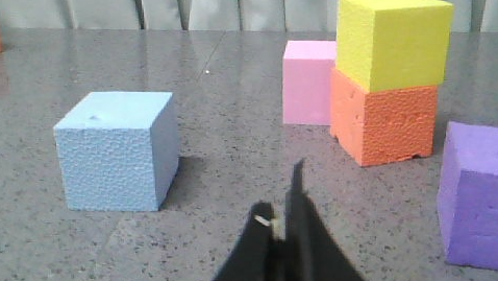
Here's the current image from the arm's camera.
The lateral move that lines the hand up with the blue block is 10.0 cm to the left.
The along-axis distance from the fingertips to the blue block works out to 18.9 cm.
